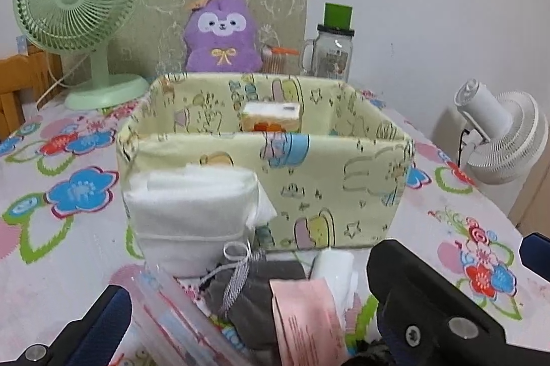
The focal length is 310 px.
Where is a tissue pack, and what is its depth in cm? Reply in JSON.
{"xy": [271, 115], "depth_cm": 26.3}
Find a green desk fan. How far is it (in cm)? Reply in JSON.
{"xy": [78, 6], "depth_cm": 33.3}
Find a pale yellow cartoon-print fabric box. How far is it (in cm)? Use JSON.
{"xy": [330, 197], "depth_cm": 20.3}
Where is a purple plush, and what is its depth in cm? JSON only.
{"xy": [222, 36], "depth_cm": 49.9}
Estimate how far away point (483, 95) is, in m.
0.555
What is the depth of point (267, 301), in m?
0.165
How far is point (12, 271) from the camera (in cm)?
19.5
